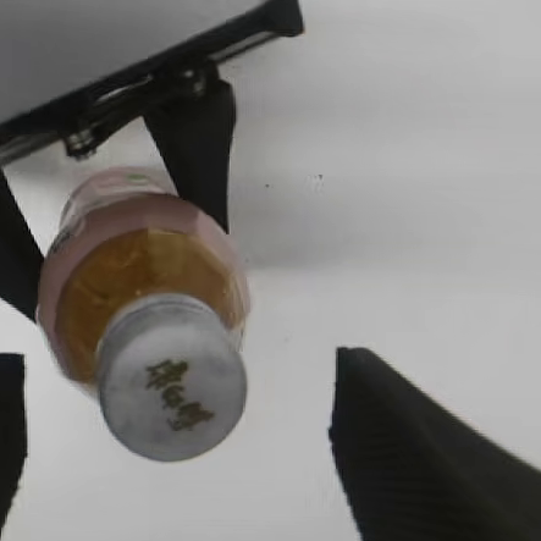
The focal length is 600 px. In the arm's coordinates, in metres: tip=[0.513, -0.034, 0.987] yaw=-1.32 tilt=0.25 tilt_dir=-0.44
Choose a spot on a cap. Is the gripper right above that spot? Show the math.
Cap: at (172, 377)
Where the gripper would land: (184, 396)
Gap right in the picture ≈ -0.003 m
Gap up in the picture ≈ 0.007 m
Picture right, in the arm's axes = (cos(yaw), sin(yaw)) = (cos(-1.32), sin(-1.32)) = (0.248, -0.969)
Picture up, in the arm's axes = (-sin(yaw), cos(yaw)) = (0.969, 0.248)
Move = gap right × picture right + gap up × picture up = -0.003 × (0.248, -0.969) + 0.007 × (0.969, 0.248) = (0.006, 0.005) m
New position = tip + move = (0.513, -0.034) + (0.006, 0.005) = (0.519, -0.029) m
Length of the move = √(0.006² + 0.005²) = 0.008 m
Lined up (within 0.02 m)? 0.008 < 0.02, so yes
